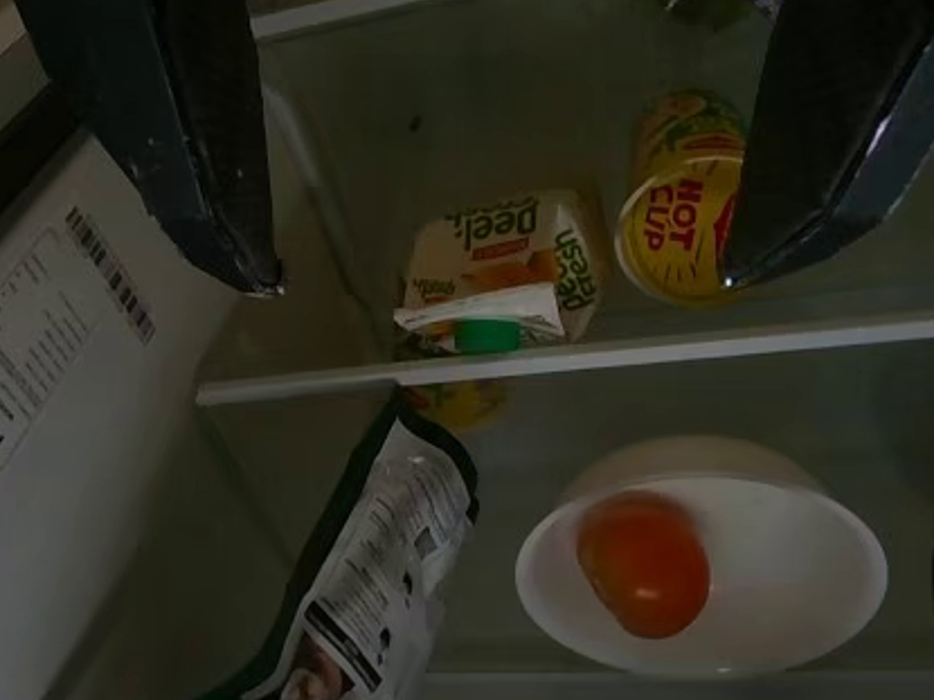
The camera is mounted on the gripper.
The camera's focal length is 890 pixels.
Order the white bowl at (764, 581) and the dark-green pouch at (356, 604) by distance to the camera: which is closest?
The dark-green pouch is closer.

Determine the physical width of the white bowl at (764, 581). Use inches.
Maybe 6.4in.

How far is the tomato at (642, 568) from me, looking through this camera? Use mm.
Approximately 419mm.

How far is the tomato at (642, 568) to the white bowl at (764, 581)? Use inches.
About 2.7in.

